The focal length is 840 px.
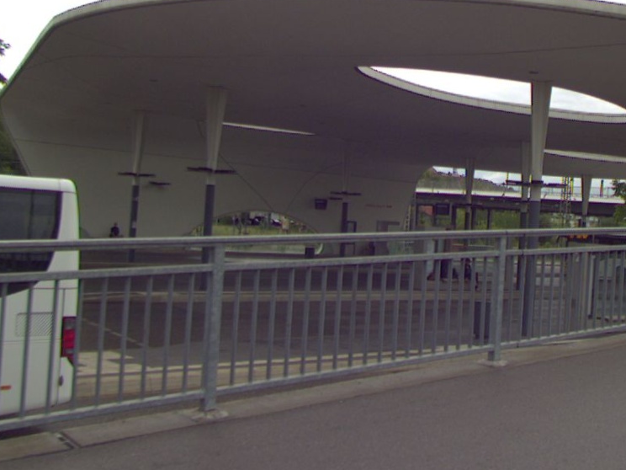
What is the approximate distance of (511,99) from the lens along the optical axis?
110 ft

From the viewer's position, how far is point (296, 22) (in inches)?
765

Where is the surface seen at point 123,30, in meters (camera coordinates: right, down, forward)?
(-5.02, -5.25, 22.41)

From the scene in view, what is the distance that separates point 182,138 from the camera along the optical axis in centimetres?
4950

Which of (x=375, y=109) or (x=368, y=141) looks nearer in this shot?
(x=375, y=109)

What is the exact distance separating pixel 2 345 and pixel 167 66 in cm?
1629

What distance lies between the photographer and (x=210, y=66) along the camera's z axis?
2438 centimetres

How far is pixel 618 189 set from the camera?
3018 inches

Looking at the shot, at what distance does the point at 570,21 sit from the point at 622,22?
119 centimetres

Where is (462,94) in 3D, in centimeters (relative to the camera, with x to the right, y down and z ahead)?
(581, -522, 3178)

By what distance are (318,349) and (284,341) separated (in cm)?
116

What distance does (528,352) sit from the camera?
19325 millimetres

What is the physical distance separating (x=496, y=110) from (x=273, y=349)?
19.2 m

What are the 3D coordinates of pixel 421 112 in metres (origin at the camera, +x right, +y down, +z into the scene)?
(4.35, -4.70, 32.99)

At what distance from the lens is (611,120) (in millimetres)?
34374

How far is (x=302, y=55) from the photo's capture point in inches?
852

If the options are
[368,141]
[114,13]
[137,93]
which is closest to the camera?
[114,13]

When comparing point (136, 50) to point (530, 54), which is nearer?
point (530, 54)

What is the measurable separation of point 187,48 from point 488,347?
11.0m

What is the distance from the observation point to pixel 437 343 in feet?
63.3

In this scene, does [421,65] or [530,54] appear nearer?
[530,54]

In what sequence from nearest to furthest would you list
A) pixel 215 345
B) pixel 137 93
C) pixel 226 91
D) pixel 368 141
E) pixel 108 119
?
pixel 215 345 < pixel 226 91 < pixel 137 93 < pixel 108 119 < pixel 368 141

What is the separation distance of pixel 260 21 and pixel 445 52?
14.8 ft
